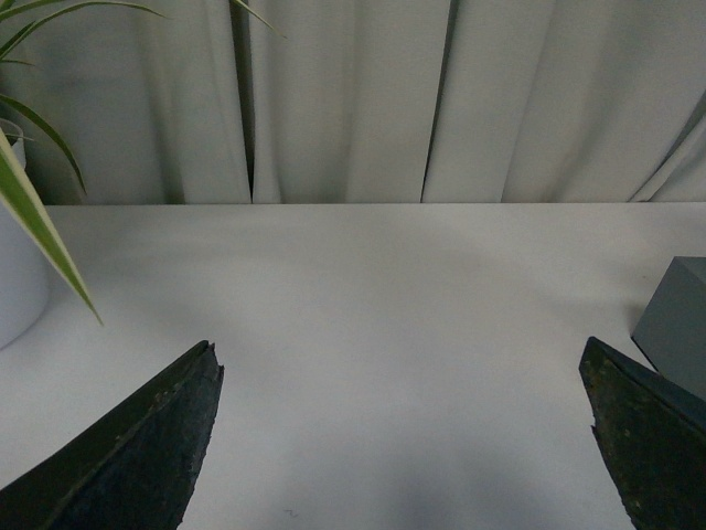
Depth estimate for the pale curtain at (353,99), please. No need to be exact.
I'd estimate 482 mm.
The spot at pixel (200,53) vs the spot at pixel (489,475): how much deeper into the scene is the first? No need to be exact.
169 mm more distance.
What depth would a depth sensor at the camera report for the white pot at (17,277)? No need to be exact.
321 mm or so.
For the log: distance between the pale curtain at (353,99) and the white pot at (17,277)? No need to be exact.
About 353 mm.
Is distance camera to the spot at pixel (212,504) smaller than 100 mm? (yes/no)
no
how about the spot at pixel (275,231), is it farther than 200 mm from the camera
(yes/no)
yes
